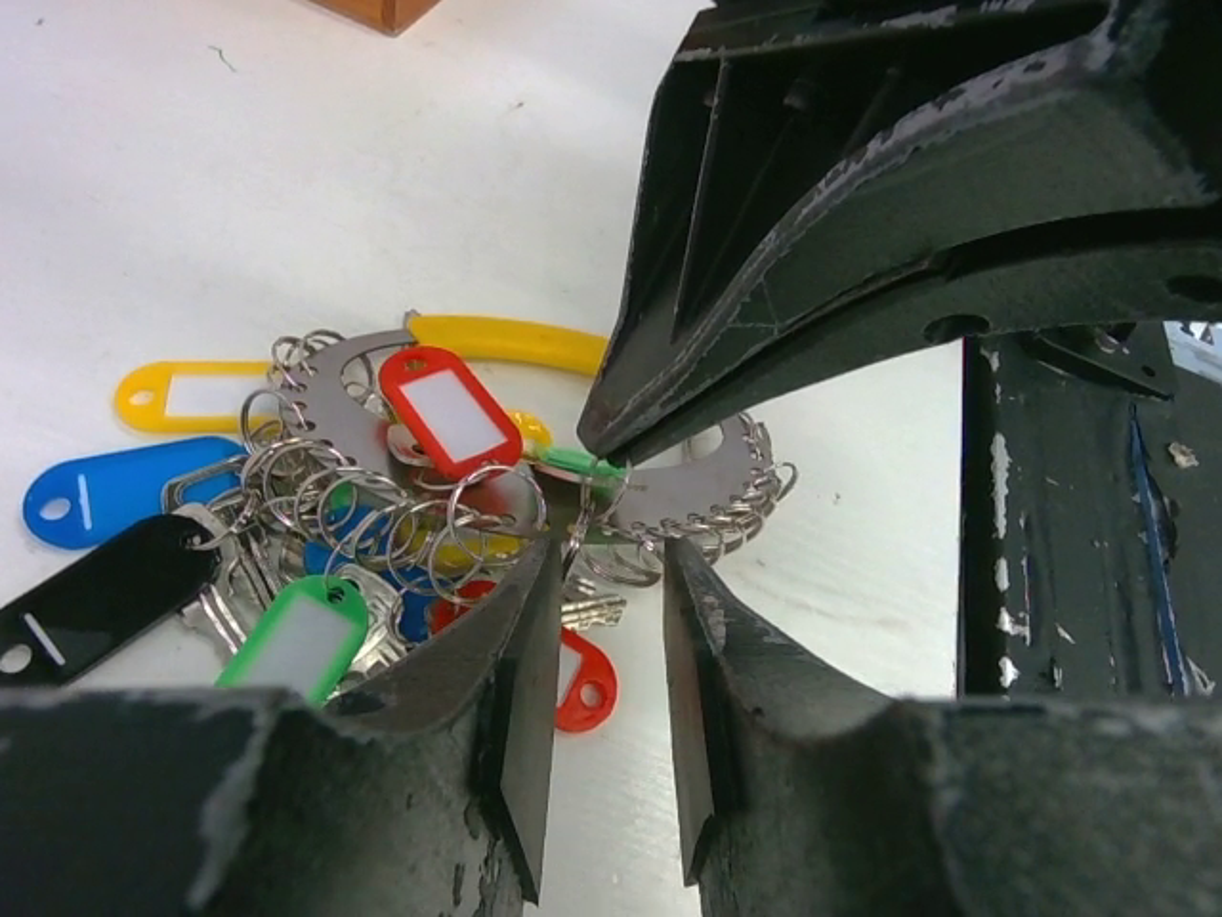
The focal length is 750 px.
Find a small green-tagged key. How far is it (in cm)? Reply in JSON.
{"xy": [302, 644], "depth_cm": 16.2}
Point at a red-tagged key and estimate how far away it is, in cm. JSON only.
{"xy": [434, 392], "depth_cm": 18.1}
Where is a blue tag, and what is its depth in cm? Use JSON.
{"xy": [83, 501], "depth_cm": 17.0}
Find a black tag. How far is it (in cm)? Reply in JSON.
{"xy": [104, 600], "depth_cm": 15.8}
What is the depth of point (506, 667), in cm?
8.4
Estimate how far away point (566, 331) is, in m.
0.236
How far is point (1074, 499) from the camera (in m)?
0.263
